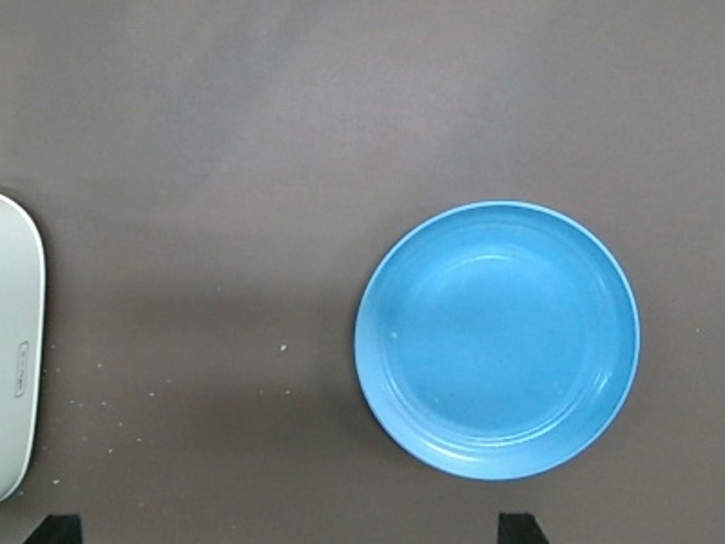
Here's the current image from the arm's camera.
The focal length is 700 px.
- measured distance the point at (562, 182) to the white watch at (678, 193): not in this picture
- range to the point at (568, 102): 50.0 centimetres
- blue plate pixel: (497, 336)
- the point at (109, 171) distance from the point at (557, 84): 32.3 centimetres
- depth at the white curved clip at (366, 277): white curved clip not found
